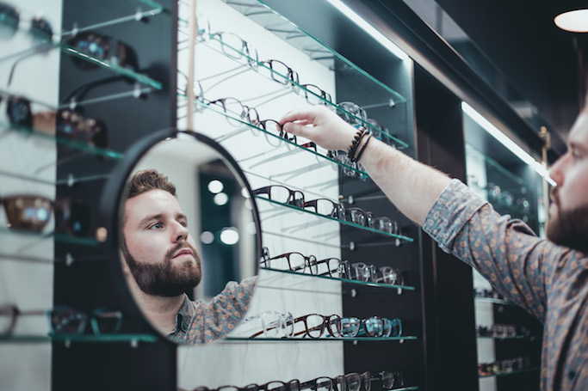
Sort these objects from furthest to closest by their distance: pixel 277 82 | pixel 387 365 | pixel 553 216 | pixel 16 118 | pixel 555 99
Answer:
pixel 555 99 → pixel 387 365 → pixel 277 82 → pixel 553 216 → pixel 16 118

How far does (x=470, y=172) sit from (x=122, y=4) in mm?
3484

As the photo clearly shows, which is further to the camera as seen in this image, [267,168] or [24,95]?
[267,168]

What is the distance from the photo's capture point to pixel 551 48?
4230mm

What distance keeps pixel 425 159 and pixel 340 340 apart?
1.17 metres

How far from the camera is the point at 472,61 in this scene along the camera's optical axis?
3.89 meters

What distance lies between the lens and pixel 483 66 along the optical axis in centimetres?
411

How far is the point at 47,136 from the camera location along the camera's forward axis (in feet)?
5.03

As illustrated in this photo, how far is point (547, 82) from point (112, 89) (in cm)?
400

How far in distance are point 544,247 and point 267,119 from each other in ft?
3.65

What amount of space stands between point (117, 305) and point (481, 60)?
10.5 feet

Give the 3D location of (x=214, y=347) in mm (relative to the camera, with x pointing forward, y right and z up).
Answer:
(2301, -291, -561)

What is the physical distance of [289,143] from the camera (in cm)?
264

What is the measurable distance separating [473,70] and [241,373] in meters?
2.13

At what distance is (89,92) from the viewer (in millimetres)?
1682

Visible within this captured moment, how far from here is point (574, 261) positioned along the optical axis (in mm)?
1747

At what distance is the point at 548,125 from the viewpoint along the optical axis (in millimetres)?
5074

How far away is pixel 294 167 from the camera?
2.82 meters

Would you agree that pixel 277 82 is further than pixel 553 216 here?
Yes

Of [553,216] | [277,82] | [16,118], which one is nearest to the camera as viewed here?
[16,118]

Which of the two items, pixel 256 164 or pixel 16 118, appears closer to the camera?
pixel 16 118

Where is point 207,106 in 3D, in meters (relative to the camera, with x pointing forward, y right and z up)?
(2.11, -0.29, 0.30)

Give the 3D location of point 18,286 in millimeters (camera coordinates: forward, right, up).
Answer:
(1579, -696, -230)
